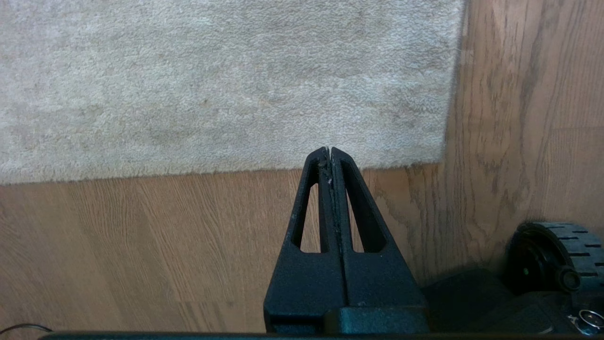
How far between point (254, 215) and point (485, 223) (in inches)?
15.27

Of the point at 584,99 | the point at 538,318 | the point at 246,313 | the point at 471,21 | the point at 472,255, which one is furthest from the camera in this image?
the point at 246,313

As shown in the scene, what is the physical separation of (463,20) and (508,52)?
0.253ft

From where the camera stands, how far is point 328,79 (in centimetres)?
41.0

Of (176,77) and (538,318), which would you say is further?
(176,77)

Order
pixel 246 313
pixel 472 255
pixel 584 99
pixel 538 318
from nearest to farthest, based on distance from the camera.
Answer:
pixel 538 318 < pixel 584 99 < pixel 472 255 < pixel 246 313

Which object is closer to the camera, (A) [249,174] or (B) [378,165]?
(B) [378,165]

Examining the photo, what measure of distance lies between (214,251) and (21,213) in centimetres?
36.8

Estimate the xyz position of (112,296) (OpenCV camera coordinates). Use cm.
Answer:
(-40.1, 25.6, 63.8)

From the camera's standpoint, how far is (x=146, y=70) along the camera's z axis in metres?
0.420

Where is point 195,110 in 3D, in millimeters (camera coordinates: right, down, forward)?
(-154, -94, 439)

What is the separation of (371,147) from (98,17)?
0.405 meters

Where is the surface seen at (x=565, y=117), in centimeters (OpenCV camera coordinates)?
(37.2, -8.2, 42.2)

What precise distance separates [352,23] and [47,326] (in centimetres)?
89.1

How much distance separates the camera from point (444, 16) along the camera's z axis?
1.216 feet

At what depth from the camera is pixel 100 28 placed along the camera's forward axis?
0.401m

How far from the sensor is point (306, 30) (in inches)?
15.29

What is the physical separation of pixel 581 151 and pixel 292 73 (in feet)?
1.431

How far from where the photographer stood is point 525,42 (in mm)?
386

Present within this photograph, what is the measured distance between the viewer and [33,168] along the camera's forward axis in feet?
1.677

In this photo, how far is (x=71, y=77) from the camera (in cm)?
43.2

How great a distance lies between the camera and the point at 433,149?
1.432 ft

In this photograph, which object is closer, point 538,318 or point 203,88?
point 538,318
